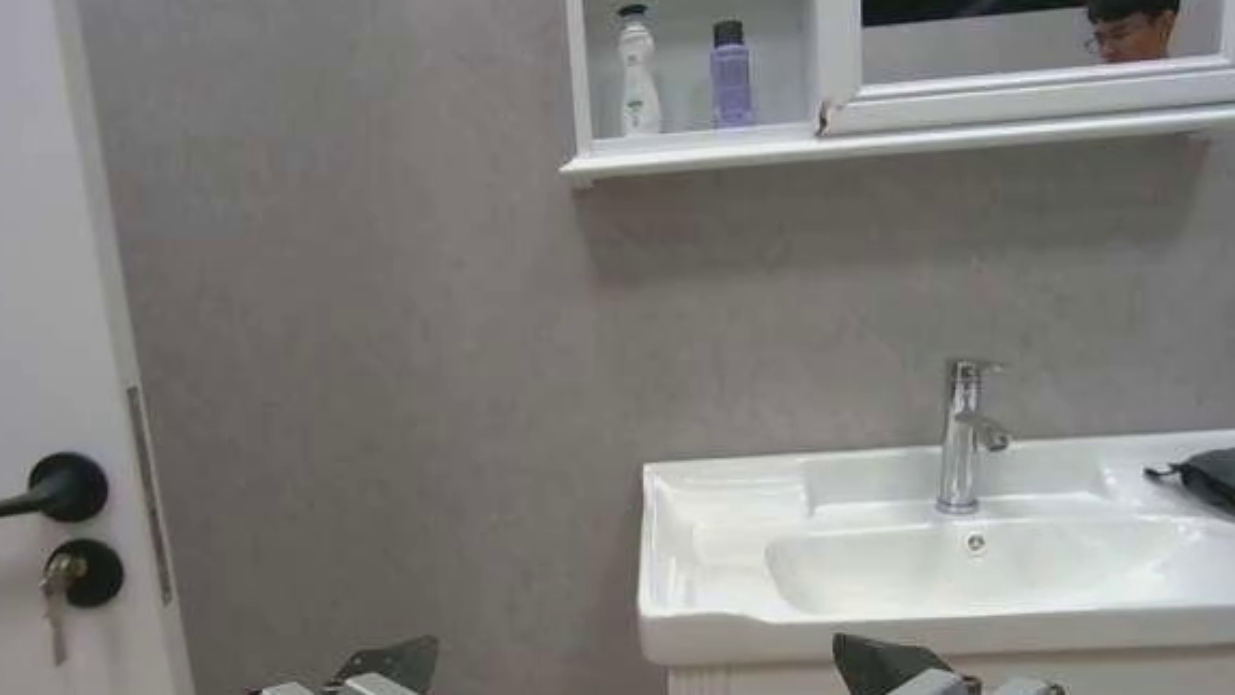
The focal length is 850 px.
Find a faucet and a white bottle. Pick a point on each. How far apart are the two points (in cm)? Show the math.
Faucet: at (969, 433), depth ≈ 102.9 cm
White bottle: at (635, 41), depth ≈ 97.0 cm
Offset across the image ≈ 60.8 cm
Depth offset = 102.9 - 97.0 = 5.9 cm
Straight-line distance = √(offset across the image² + depth offset²) = √(60.8² + 5.9²) = 61.1 cm
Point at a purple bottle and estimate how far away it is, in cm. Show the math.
Pixel: (730, 63)
Opposite edges: (728, 22), (735, 125)
Size in the image = √((735 - 728)² + (125 - 22)²) = 103 px
Real size ≈ 11.8 cm
Depth = focal length · real size / size in the image = 850 · 11.8 / 103 = 97.4 cm
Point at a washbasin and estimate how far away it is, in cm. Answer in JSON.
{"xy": [773, 554], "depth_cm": 101.3}
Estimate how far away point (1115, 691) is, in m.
0.69
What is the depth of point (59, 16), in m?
0.55
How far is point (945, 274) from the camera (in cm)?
108.1
